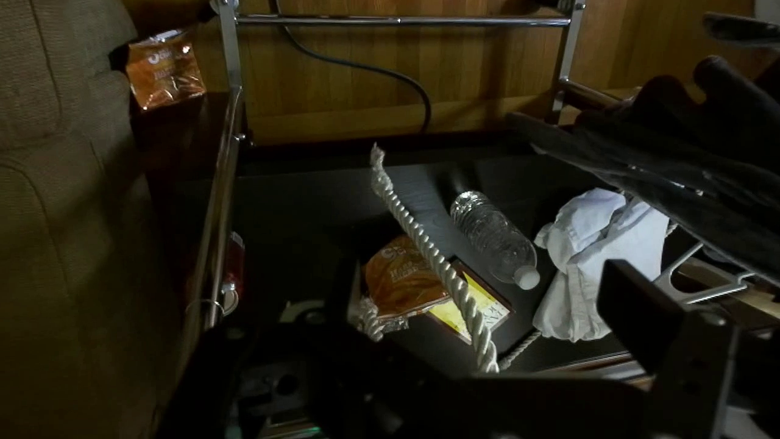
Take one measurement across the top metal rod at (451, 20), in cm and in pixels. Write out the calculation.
Actual span ≈ 68.0 cm
Edges: (236, 19), (569, 22)
Span in pixels = √((569 − 236)² + (22 − 19)²) = 333 px
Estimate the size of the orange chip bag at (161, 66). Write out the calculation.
Actual span ≈ 13.3 cm
Edges: (152, 37), (173, 103)
Span in pixels = √((173 − 152)² + (103 − 37)²) = 69 px
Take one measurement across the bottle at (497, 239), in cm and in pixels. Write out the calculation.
Actual span ≈ 5.5 cm
Edges: (482, 254), (513, 224)
Span in pixels = √((513 − 482)² + (254 − 224)²) = 43 px
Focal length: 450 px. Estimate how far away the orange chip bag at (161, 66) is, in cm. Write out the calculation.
Distance = focal length × actual span / span in pixels = 450 × 13.3 / 69 = 86.7 cm
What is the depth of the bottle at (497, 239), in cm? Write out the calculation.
Distance = focal length × actual span / span in pixels = 450 × 5.5 / 43 = 57.6 cm
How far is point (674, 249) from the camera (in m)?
0.79
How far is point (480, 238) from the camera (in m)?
0.60
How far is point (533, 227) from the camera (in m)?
0.75
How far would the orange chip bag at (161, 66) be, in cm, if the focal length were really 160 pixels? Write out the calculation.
Distance = focal length × actual span / span in pixels = 160 × 13.3 / 69 = 30.8 cm
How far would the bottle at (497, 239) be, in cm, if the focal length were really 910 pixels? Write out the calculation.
Distance = focal length × actual span / span in pixels = 910 × 5.5 / 43 = 116.4 cm
